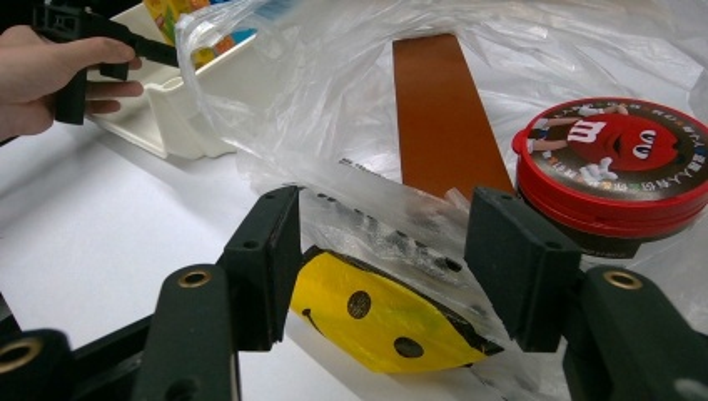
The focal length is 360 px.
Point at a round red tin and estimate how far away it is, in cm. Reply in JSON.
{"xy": [623, 162], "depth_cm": 12.1}
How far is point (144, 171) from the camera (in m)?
0.342
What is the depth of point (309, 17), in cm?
26.2
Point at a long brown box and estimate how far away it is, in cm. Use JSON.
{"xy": [438, 109], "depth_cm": 20.8}
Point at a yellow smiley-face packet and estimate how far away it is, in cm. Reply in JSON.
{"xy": [379, 323], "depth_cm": 14.9}
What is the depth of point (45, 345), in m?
0.057
